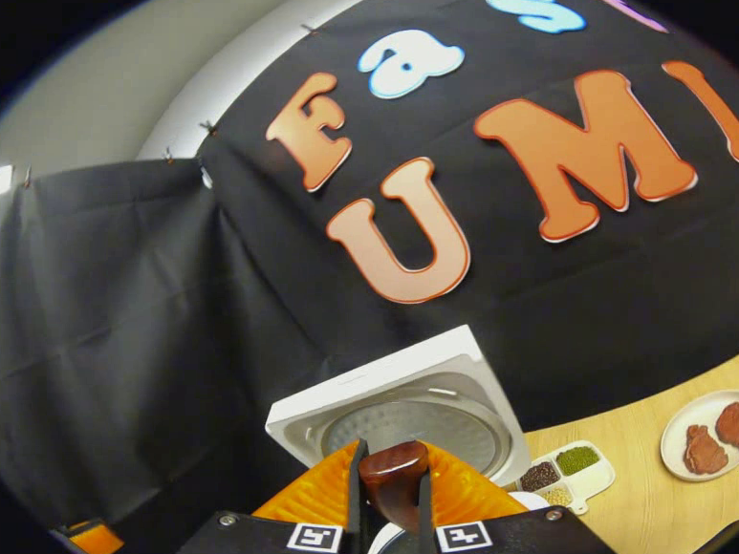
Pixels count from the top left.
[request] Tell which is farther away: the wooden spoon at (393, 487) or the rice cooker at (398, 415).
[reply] the rice cooker
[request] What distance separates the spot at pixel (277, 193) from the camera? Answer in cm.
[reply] around 87.6 centimeters
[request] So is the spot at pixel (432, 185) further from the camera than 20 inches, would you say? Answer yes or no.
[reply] yes
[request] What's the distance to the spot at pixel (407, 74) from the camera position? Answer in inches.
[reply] around 22.4 inches
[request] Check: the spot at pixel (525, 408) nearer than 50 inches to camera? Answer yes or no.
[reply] yes
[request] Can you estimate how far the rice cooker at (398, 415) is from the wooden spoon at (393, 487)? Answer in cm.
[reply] around 17.7 centimeters
